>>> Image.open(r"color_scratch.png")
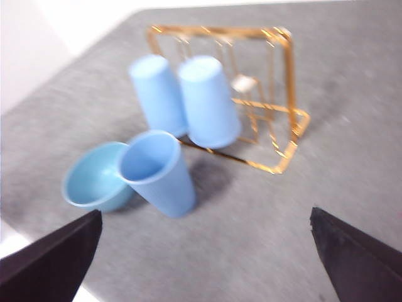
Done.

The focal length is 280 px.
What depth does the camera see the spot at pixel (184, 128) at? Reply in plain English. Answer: The spot at pixel (184, 128) is at a depth of 17.9 inches.
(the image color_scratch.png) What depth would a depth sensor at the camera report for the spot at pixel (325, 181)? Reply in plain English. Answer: The spot at pixel (325, 181) sits 14.8 inches from the camera.
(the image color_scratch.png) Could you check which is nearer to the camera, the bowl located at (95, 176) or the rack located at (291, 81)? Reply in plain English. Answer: Of the rack located at (291, 81) and the bowl located at (95, 176), the one nearer the lens is the rack.
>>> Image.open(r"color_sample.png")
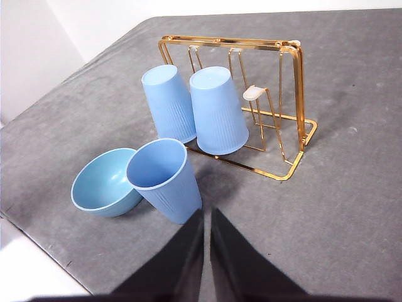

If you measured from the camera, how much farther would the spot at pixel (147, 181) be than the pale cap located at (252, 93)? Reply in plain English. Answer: The camera's distance to the spot at pixel (147, 181) is greater than its distance to the pale cap located at (252, 93) by 2.1 inches.
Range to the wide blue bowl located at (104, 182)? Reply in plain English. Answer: The distance between the camera and the wide blue bowl located at (104, 182) comes out to 19.0 inches.
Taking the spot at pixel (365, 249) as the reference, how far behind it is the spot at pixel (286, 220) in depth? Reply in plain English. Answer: The difference in camera distance, the spot at pixel (286, 220) minus the spot at pixel (365, 249), is 2.0 inches.
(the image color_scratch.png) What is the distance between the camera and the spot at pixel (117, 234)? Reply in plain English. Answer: From where the picture was taken, the spot at pixel (117, 234) is about 16.4 inches away.
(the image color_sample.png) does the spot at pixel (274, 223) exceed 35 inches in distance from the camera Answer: no
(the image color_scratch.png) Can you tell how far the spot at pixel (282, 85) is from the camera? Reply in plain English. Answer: The camera is separated from the spot at pixel (282, 85) by 20.8 inches.
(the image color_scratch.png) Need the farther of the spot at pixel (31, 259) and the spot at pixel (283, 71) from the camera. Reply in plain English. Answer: Between the spot at pixel (31, 259) and the spot at pixel (283, 71), the more distant from the lens is the spot at pixel (283, 71).
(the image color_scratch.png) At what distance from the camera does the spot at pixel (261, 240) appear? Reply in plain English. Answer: Looking through the camera, the spot at pixel (261, 240) is about 13.7 inches away.
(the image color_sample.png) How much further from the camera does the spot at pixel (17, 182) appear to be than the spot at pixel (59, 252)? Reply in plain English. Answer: Subtracting the depth of the spot at pixel (59, 252) from that of the spot at pixel (17, 182) gives 6.2 inches.
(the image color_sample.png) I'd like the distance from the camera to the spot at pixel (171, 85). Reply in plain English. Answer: Measured from the camera, the spot at pixel (171, 85) is 16.0 inches away.
